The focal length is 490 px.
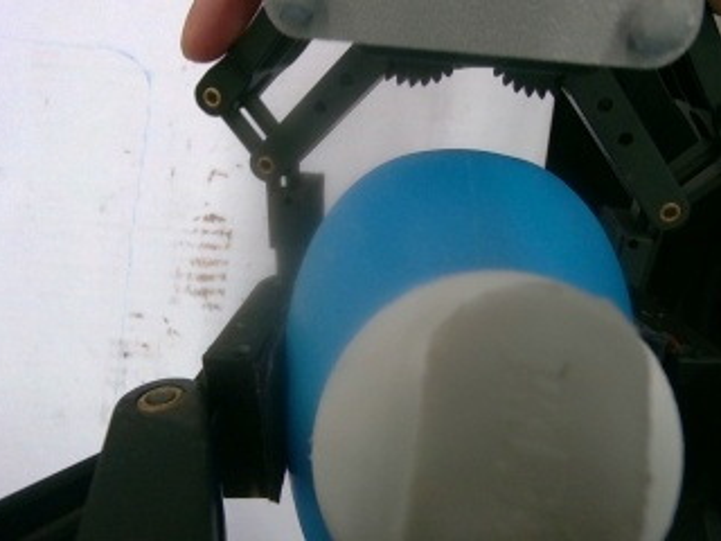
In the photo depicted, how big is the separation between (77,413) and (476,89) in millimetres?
392

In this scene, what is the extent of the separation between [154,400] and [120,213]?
0.353 m

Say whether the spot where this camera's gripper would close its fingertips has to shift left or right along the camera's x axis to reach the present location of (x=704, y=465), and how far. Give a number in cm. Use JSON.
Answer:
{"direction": "right", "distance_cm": 3.3}

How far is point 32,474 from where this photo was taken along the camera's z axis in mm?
396

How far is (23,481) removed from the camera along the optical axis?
39.6 centimetres

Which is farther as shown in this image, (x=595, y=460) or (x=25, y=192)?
(x=25, y=192)

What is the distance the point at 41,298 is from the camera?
393 millimetres

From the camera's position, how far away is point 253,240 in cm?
37.4

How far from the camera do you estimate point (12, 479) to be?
0.397 meters

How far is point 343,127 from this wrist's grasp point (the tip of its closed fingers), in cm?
28.0

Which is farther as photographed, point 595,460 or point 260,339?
point 260,339

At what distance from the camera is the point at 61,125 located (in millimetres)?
389

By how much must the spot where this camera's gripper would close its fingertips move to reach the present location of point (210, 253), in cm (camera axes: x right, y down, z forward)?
(-13.0, -2.0, 26.5)

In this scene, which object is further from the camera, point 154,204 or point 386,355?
point 154,204

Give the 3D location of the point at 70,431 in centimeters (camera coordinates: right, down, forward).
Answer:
(-22.3, 12.5, 39.2)

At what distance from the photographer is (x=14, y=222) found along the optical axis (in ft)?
1.295

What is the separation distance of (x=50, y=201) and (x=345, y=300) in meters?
0.401

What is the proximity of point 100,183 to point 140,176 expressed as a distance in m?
0.032

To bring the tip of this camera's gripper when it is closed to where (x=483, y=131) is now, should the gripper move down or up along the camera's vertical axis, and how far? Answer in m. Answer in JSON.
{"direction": "up", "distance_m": 0.110}

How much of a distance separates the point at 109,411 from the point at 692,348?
410 mm

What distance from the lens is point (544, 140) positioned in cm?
35.2

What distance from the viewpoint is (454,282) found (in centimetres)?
6.1

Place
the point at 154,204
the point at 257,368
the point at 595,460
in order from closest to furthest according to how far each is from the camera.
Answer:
the point at 595,460 → the point at 257,368 → the point at 154,204

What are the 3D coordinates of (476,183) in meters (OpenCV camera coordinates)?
(0.018, -0.014, 0.076)

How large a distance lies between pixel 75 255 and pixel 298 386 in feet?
1.237

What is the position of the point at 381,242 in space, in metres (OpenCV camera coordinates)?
(0.003, -0.004, 0.073)

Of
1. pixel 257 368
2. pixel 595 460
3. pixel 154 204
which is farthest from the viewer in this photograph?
pixel 154 204
